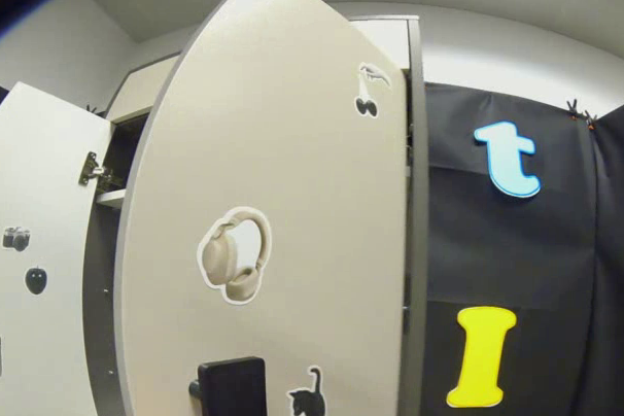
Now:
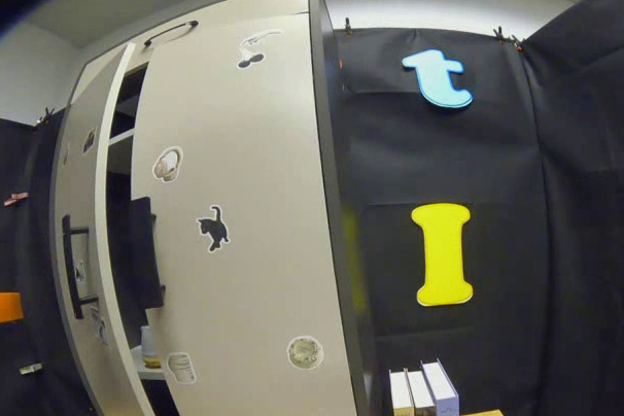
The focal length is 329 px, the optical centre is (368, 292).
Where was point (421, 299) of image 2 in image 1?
[450, 400]
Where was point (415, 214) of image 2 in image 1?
[462, 316]
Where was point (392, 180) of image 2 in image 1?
[444, 273]
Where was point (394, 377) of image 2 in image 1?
out of view
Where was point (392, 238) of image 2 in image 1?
[434, 336]
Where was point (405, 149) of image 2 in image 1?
[463, 240]
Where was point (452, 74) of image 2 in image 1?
[523, 155]
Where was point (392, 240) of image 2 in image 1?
[433, 338]
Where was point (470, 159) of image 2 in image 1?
[526, 257]
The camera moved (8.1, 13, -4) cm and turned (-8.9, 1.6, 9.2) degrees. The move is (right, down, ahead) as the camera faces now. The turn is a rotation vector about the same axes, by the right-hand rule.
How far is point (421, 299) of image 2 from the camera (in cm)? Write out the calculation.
Same point in image 1: (450, 400)
Lens distortion: too large to triangulate
Estimated depth ≈ 86.1 cm
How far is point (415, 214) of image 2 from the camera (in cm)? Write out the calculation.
Same point in image 1: (462, 316)
Lens distortion: too large to triangulate
Estimated depth ≈ 83.0 cm
